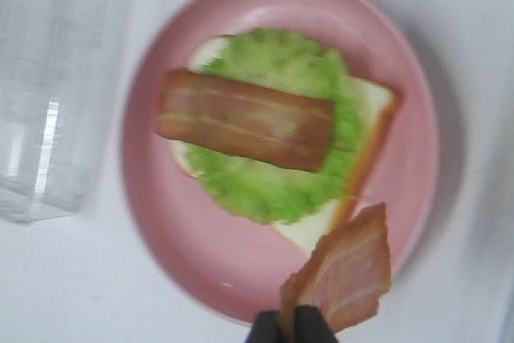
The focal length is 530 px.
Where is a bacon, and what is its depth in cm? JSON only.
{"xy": [231, 117], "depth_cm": 31.7}
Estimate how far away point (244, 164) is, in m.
0.320
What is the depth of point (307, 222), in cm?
30.7
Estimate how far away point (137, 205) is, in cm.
35.1
